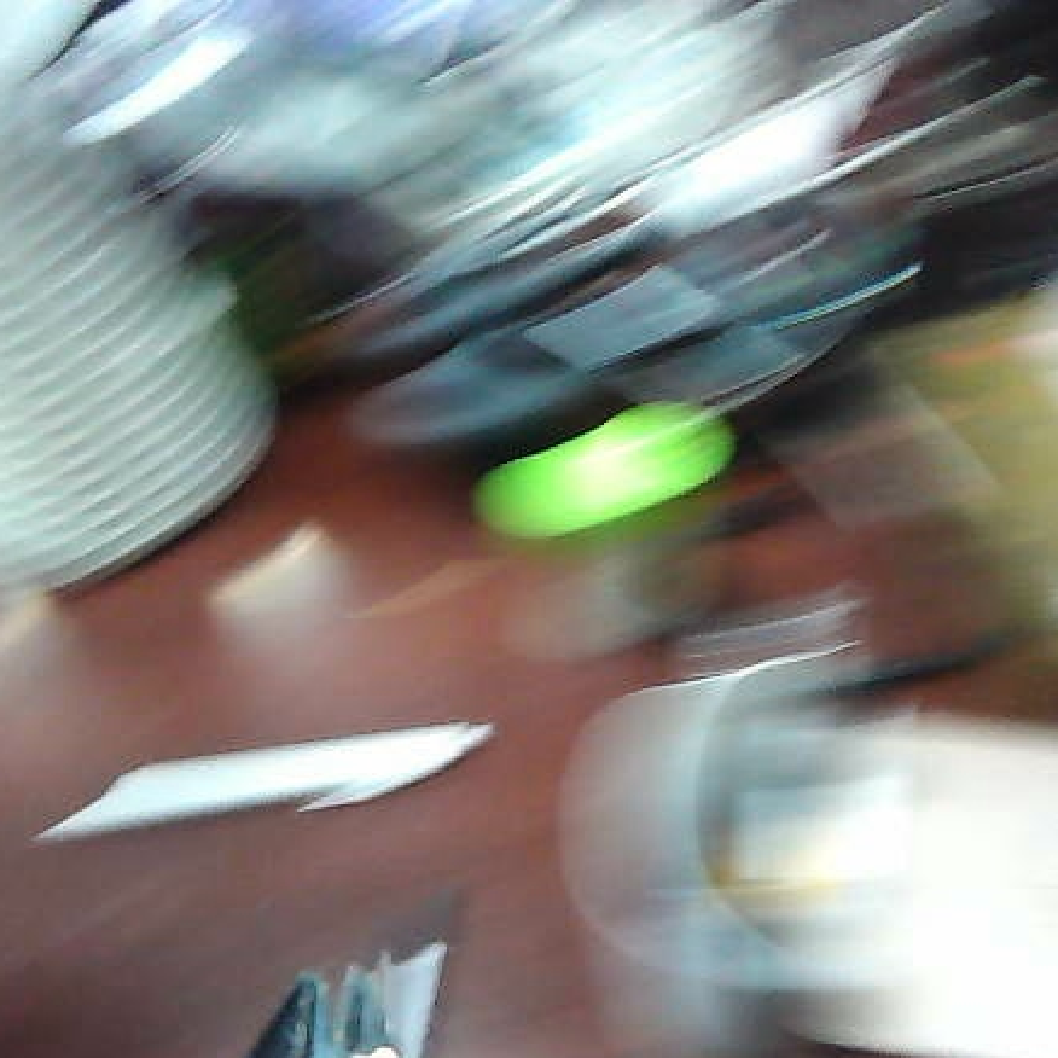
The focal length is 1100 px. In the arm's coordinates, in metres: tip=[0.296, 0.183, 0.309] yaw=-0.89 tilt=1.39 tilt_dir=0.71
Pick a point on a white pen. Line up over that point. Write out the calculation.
White pen: pixel (269, 774)
Spot straight below the gripper: below the image
Offset right in the image ≈ -0.099 m
Offset up in the image ≈ 0.224 m
Image right, in the arm's axes = (cos(yaw), sin(yaw)) = (cos(-0.89), sin(-0.89)) = (0.629, -0.777)
Image up, in the arm's axes = (-sin(yaw), cos(yaw)) = (0.777, 0.629)
Move = offset right * image right + offset up * image up = -0.099 * (0.629, -0.777) + 0.224 * (0.777, 0.629) = (0.112, 0.218) m
New position = tip + move = (0.296, 0.183) + (0.112, 0.218) = (0.408, 0.401) m
Length of the move = sqrt(0.112^2 + 0.218^2) = 0.245 m
Lined up before the move (within 0.02 m)? 0.245 >= 0.02, so no
